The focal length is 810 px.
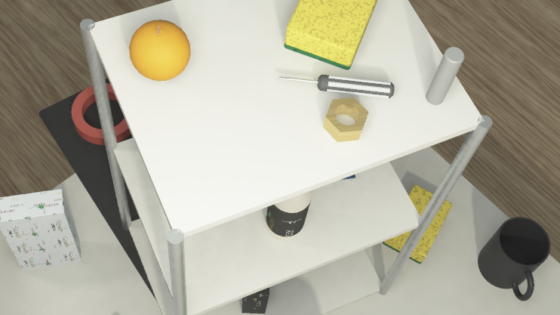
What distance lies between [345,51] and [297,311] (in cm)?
56.1

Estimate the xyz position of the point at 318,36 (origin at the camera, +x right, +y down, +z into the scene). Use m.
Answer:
(0.039, -0.124, 0.832)

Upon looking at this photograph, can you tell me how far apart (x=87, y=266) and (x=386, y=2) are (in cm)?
66.7

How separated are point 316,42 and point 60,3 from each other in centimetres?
180.3

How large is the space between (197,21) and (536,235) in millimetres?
708

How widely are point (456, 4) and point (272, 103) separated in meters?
1.902

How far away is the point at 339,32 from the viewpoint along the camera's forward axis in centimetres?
83.7

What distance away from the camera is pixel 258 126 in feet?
2.674

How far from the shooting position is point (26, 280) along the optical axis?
4.154 feet

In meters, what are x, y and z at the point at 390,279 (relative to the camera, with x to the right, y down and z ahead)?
(0.170, 0.186, 1.241)

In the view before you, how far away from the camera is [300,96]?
0.836 metres

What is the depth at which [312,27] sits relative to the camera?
0.837 metres

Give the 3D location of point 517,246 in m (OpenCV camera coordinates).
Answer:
(0.398, 0.149, 1.357)

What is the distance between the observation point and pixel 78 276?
4.188ft

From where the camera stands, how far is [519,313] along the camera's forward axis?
4.305 feet

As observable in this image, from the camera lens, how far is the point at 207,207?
768 millimetres

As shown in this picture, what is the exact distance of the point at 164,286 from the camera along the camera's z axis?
1268 millimetres
